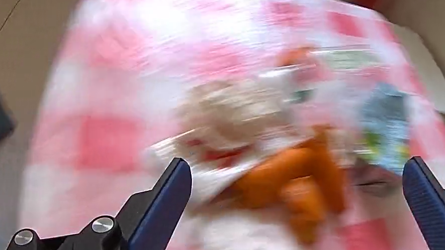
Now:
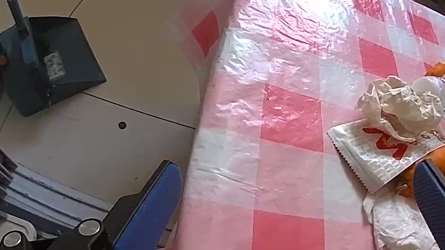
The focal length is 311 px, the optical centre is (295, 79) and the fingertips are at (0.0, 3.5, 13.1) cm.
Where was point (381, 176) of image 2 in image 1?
[202, 193]
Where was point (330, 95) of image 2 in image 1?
[154, 111]
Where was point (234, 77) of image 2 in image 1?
[54, 111]
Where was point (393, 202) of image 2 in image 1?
[228, 218]
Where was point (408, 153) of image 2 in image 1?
[241, 160]
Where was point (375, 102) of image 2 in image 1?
[196, 111]
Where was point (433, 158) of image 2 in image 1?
[275, 161]
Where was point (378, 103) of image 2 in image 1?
[199, 111]
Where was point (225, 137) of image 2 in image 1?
[42, 173]
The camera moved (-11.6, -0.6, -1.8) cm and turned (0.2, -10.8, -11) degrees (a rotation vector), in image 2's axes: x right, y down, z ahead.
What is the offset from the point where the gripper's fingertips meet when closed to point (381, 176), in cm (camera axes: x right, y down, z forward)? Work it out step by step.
In image 1: (202, 193)
Lens distortion: too large to triangulate
Depth by eye ≈ 24.5 cm
Right of the camera ≈ 7.2 cm
Down from the camera ≈ 8.2 cm
Offset = (right, down, depth) - fingertips = (7.2, 8.2, 24.5) - (0.0, 3.5, 13.1) = (7.2, 4.7, 11.4) cm
If I closed now, would that point be between the fingertips? no
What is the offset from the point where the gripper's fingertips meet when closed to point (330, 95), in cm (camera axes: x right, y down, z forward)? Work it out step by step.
In image 1: (154, 111)
Lens distortion: too large to triangulate
Depth by eye ≈ 30.0 cm
Right of the camera = (x - centre x) · depth / focal length = (330 - 295) · 30.0 / 311 = 3.4 cm
Down from the camera = (y - centre y) · depth / focal length = (95 - 79) · 30.0 / 311 = 1.5 cm
Offset = (right, down, depth) - fingertips = (3.4, 1.5, 30.0) - (0.0, 3.5, 13.1) = (3.4, -2.0, 16.9) cm
If I closed now, would that point be between the fingertips? no
